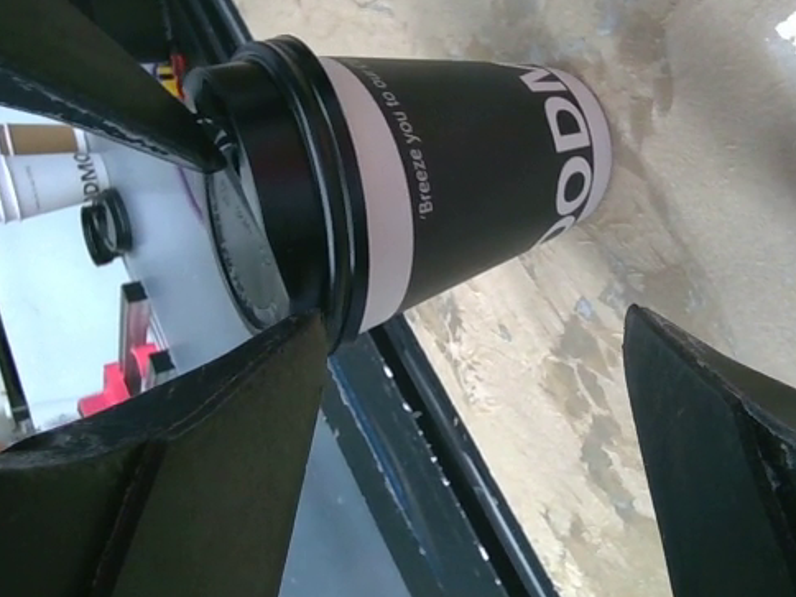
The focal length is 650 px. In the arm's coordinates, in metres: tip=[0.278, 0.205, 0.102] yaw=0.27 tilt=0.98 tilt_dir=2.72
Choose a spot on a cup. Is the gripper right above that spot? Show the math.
Cup: pixel (390, 180)
Going straight down, the gripper lands at: (696, 239)
Offset right in the image ≈ -0.025 m
Offset up in the image ≈ 0.029 m
Image right, in the arm's axes = (cos(yaw), sin(yaw)) = (cos(0.27), sin(0.27)) = (0.964, 0.267)
Image up, in the arm's axes = (-sin(yaw), cos(yaw)) = (-0.267, 0.964)
Move = offset right × image right + offset up × image up = -0.025 × (0.964, 0.267) + 0.029 × (-0.267, 0.964) = (-0.032, 0.021) m
Target = tip + move = (0.278, 0.205) + (-0.032, 0.021) = (0.246, 0.226) m
Length of the move = √((-0.032)² + 0.021²) = 0.038 m
Lined up (within 0.02 m)? 0.038 ≥ 0.02, so no
